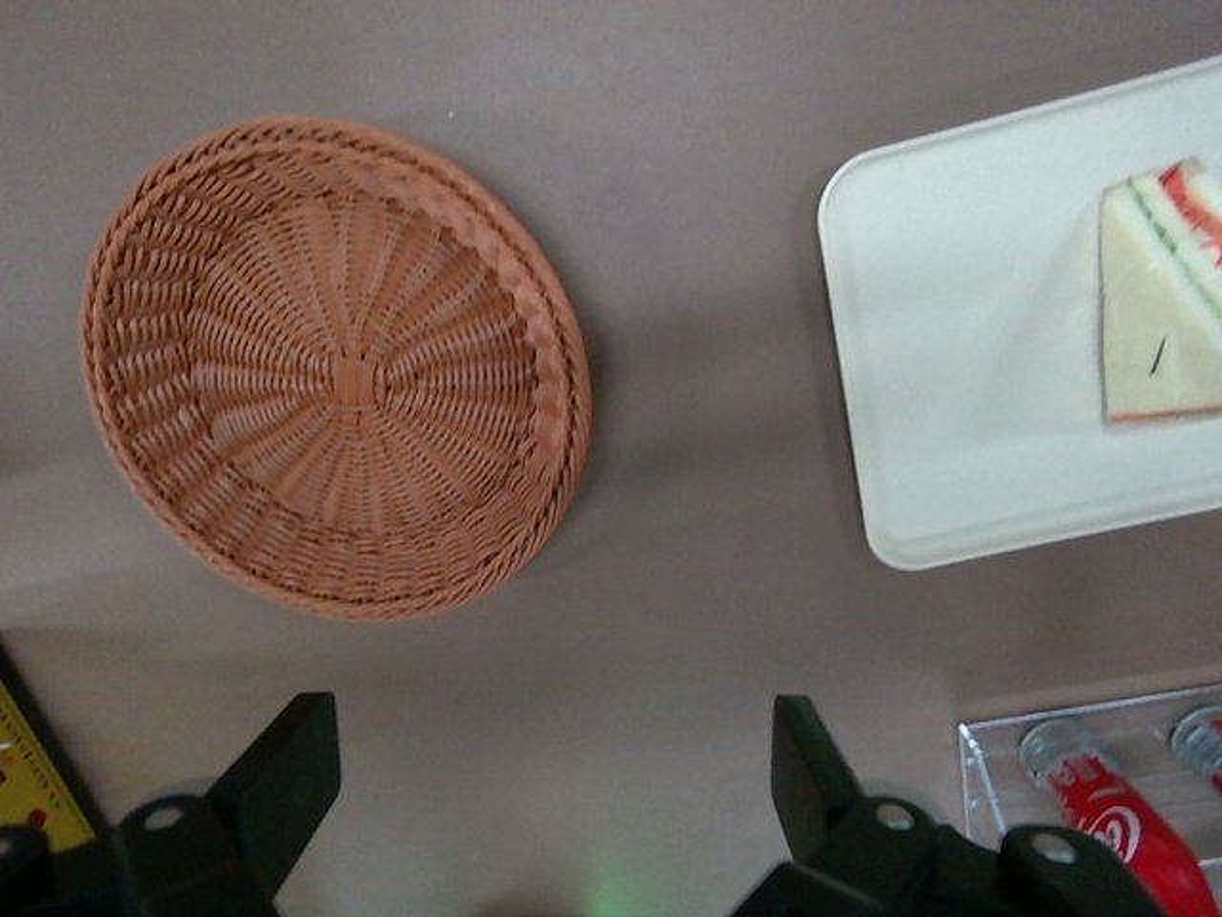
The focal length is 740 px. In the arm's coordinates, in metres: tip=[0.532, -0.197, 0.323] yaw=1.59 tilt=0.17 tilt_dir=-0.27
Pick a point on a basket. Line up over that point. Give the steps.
Basket: at (337, 377)
Going straight down, the gripper lands at: (618, 385)
Error right in the picture ≈ -0.174 m
Error up in the picture ≈ 0.008 m
Picture right, in the arm's axes = (cos(yaw), sin(yaw)) = (cos(1.59), sin(1.59)) = (-0.019, 1.000)
Picture up, in the arm's axes = (-sin(yaw), cos(yaw)) = (-1.000, -0.019)
Move = error right × picture right + error up × picture up = -0.174 × (-0.019, 1.000) + 0.008 × (-1.000, -0.019) = (-0.005, -0.174) m
Goal = tip + move = (0.532, -0.197) + (-0.005, -0.174) = (0.527, -0.371) m
Distance to move = √((-0.005)² + (-0.174)²) = 0.174 m
Lined up before the move (within 0.02 m)? 0.174 ≥ 0.02, so no
